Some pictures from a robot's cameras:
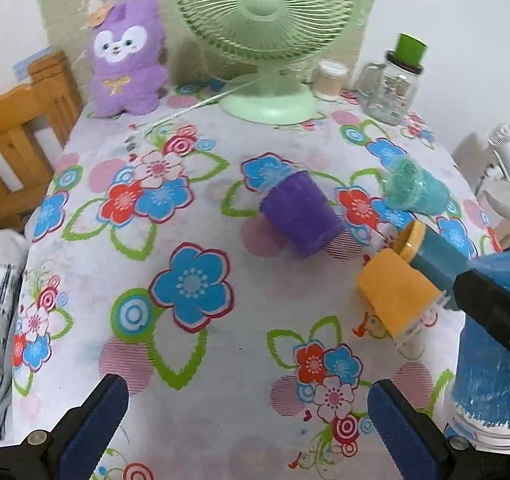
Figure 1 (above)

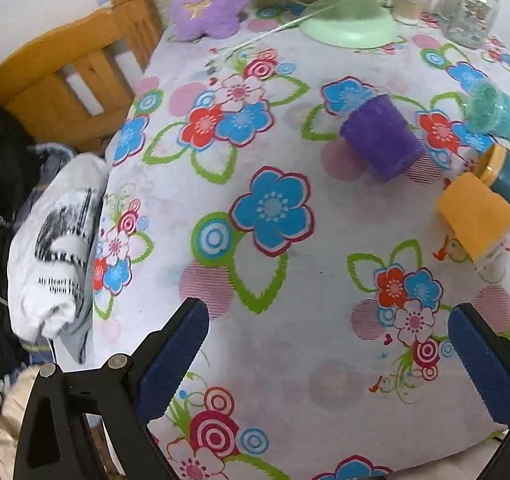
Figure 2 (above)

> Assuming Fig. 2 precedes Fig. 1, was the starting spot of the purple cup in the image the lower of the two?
No.
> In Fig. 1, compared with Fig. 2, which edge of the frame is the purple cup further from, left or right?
Right.
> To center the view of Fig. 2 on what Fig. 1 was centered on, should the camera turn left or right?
Right.
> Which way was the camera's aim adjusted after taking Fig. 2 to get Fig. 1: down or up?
Up.
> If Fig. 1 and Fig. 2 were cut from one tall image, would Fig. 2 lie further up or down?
Down.
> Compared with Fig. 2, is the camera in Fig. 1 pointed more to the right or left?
Right.
